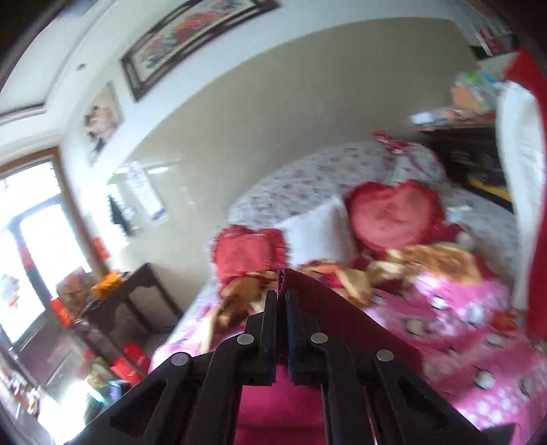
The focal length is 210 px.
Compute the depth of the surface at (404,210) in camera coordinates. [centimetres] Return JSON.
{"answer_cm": 70.1}
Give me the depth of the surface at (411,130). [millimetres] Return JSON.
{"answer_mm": 973}
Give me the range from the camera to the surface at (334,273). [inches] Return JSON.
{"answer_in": 21.4}
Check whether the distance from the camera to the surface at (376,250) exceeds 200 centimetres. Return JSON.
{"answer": false}
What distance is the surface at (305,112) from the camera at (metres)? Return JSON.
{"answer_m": 1.074}
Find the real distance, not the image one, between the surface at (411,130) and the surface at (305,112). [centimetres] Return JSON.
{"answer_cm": 67.8}
